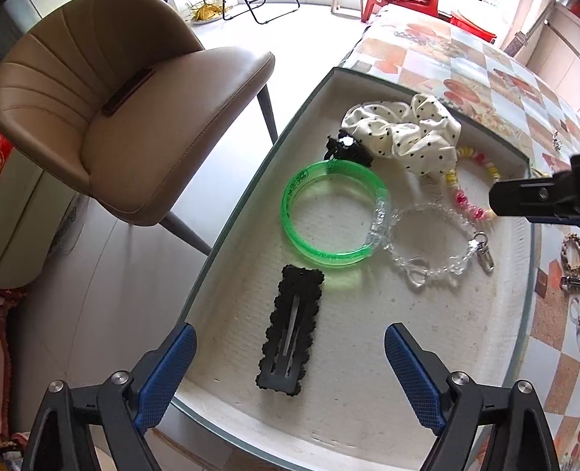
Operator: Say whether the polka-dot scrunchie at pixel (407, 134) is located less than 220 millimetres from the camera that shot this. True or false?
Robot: true
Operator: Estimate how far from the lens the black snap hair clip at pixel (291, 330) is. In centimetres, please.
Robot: 15.3 centimetres, roughly.
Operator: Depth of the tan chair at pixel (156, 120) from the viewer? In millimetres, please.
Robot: About 424 millimetres from the camera.
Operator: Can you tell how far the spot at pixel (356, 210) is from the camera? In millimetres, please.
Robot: 181 millimetres.
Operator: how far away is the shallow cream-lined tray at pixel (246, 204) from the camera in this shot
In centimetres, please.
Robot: 16.0 centimetres.
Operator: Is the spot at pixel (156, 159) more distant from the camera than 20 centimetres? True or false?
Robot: true
